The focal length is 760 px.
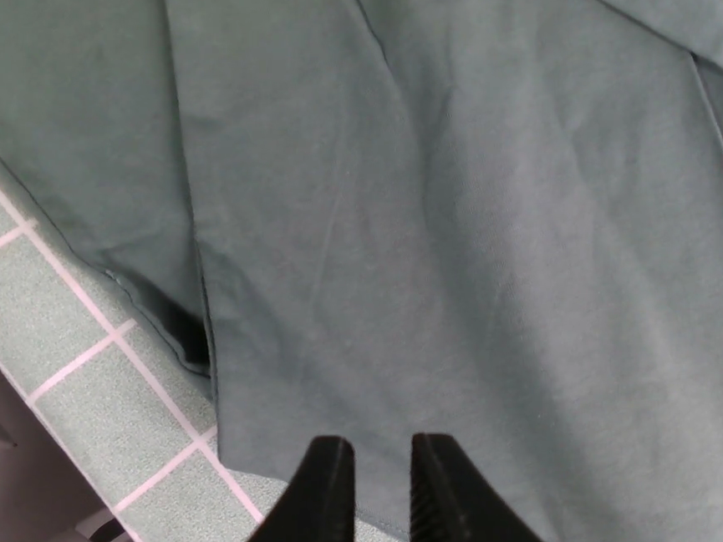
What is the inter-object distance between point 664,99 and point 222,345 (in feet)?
0.571

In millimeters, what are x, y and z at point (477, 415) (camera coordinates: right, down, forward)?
(41, 51, 266)

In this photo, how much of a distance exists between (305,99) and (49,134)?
0.095m

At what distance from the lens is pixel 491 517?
88 mm

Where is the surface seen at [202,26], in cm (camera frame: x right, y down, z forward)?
(-5.7, -8.8, 27.6)

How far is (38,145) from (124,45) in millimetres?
48

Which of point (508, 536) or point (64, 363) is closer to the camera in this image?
point (508, 536)

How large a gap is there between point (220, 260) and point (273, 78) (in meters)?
0.068

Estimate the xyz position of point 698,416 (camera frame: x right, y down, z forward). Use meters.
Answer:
(0.117, 0.051, 0.264)

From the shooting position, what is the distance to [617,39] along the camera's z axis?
0.267 metres

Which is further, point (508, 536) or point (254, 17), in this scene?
point (254, 17)

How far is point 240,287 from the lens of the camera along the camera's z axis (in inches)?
10.51

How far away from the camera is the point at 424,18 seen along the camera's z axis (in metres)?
0.266

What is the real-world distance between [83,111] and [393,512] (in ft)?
0.600

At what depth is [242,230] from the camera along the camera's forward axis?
0.887 feet

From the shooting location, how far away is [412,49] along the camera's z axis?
10.51 inches

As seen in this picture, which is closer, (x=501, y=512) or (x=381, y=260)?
(x=501, y=512)

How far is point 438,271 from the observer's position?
26.6 centimetres

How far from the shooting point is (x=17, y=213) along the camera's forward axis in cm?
28.5

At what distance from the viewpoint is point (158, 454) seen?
0.920 ft

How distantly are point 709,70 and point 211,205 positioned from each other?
0.178 meters
